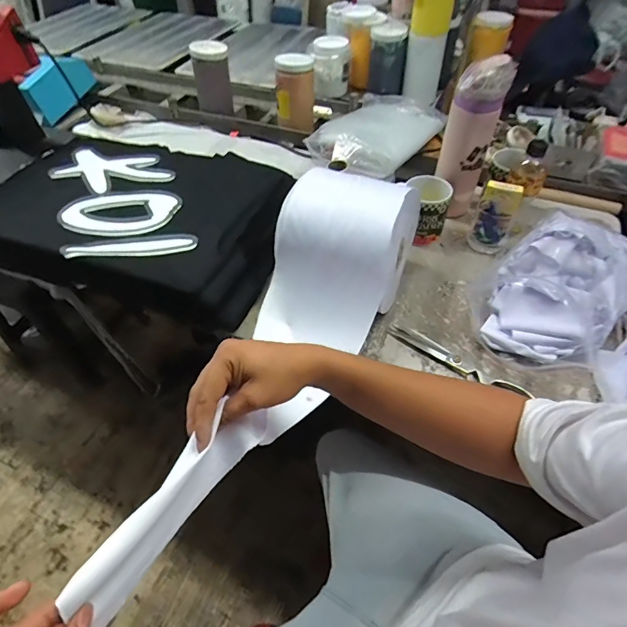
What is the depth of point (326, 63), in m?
1.117
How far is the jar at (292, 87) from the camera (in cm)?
103.8
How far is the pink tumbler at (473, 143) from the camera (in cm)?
73.4
